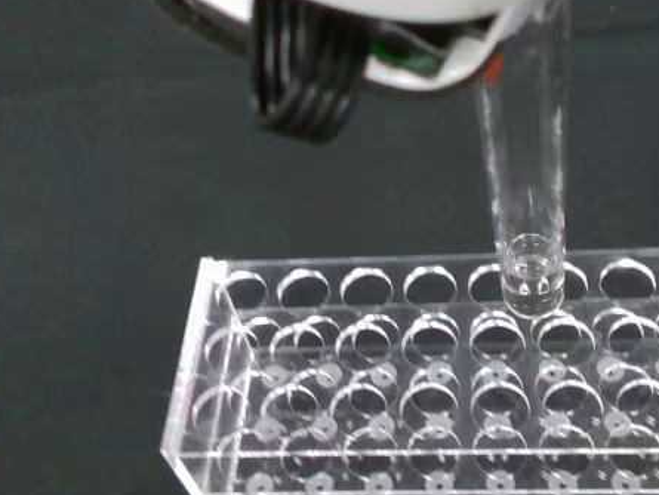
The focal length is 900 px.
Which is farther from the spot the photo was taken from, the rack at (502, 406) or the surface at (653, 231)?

the surface at (653, 231)

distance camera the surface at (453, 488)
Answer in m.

0.353 meters

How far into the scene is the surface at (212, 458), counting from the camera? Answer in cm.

33.7 centimeters

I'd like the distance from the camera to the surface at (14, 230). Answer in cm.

47.3 centimeters

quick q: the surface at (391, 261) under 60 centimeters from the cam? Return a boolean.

true

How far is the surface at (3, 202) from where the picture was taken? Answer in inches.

19.1 inches

